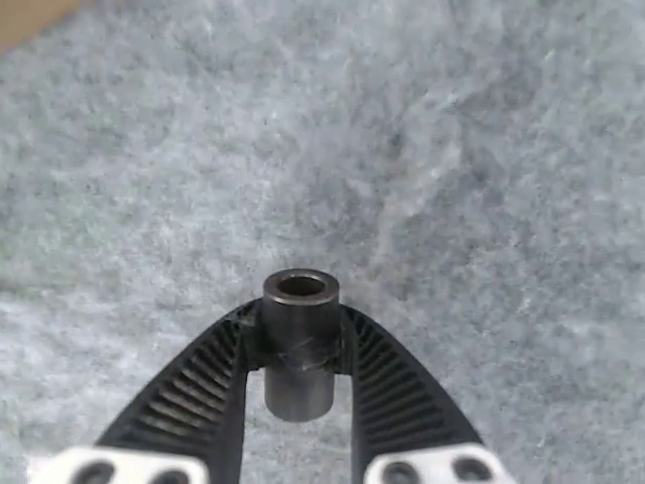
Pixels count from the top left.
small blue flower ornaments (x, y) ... small blue flower ornaments not found
the point at column 294, row 89 camera depth ... 0.129 metres
